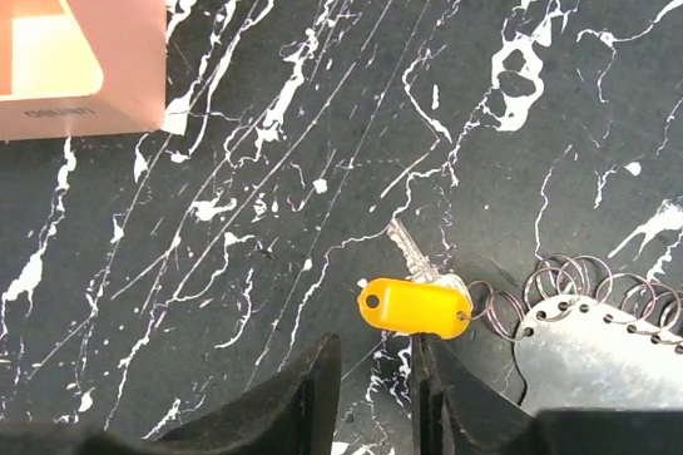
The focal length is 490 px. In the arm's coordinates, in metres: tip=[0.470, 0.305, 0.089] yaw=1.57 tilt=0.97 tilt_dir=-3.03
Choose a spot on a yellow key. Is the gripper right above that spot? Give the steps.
Yellow key: pixel (402, 306)
Going straight down, the gripper lands at: (405, 336)
Gap right in the image ~ 0.000 m
Gap up in the image ~ 0.013 m
Image right, in the arm's axes = (cos(yaw), sin(yaw)) = (cos(1.57), sin(1.57)) = (0.001, 1.000)
Image up, in the arm's axes = (-sin(yaw), cos(yaw)) = (-1.000, 0.001)
Move = gap right * image right + gap up * image up = 0.000 * (0.001, 1.000) + 0.013 * (-1.000, 0.001) = (-0.013, 0.000) m
Goal = tip + move = (0.470, 0.305) + (-0.013, 0.000) = (0.457, 0.305) m
Length of the move = sqrt((-0.013)**2 + 0.000**2) = 0.013 m
Lined up (within 0.02 m)? 0.013 < 0.02, so yes
